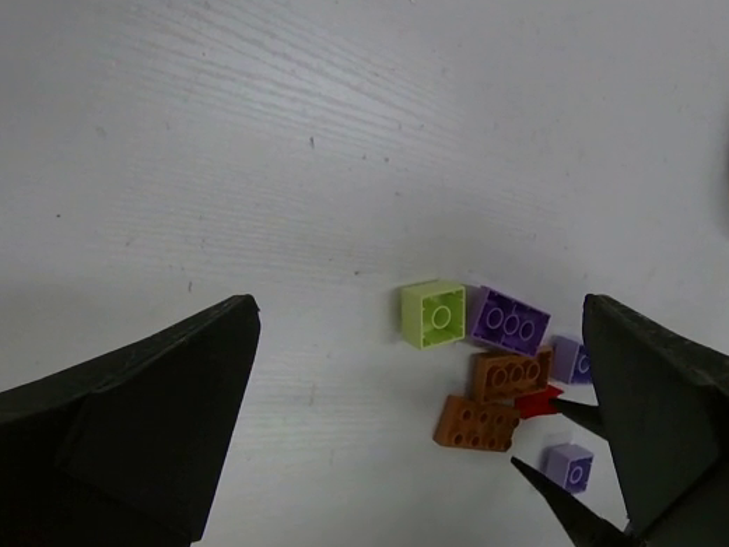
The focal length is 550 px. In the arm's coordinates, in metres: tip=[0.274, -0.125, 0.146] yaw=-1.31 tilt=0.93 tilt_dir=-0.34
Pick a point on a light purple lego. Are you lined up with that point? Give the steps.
Light purple lego: pixel (571, 357)
Spot straight below the gripper: (251, 244)
Gap right in the image: about 0.217 m
Gap up in the image: about -0.102 m
Image right, in the arm's axes = (cos(yaw), sin(yaw)) = (cos(-1.31), sin(-1.31)) = (0.258, -0.966)
Image up, in the arm's axes = (-sin(yaw), cos(yaw)) = (0.966, 0.258)
Move = gap right * image right + gap up * image up = 0.217 * (0.258, -0.966) + (-0.102) * (0.966, 0.258) = (-0.043, -0.236) m
New position = tip + move = (0.274, -0.125) + (-0.043, -0.236) = (0.231, -0.361) m
Length of the move = sqrt((-0.043)^2 + (-0.236)^2) = 0.240 m
Lined up (within 0.02 m)? 0.240 >= 0.02, so no
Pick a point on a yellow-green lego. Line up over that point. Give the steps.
Yellow-green lego: pixel (431, 315)
Spot straight below the gripper: (251, 244)
Gap right in the image: about 0.092 m
Gap up in the image: about -0.047 m
Image right, in the arm's axes = (cos(yaw), sin(yaw)) = (cos(-1.31), sin(-1.31)) = (0.258, -0.966)
Image up, in the arm's axes = (-sin(yaw), cos(yaw)) = (0.966, 0.258)
Move = gap right * image right + gap up * image up = 0.092 * (0.258, -0.966) + (-0.047) * (0.966, 0.258) = (-0.022, -0.101) m
New position = tip + move = (0.274, -0.125) + (-0.022, -0.101) = (0.252, -0.226) m
Length of the move = sqrt((-0.022)^2 + (-0.101)^2) = 0.103 m
Lined up to begin with (within 0.02 m)? 0.103 >= 0.02, so no
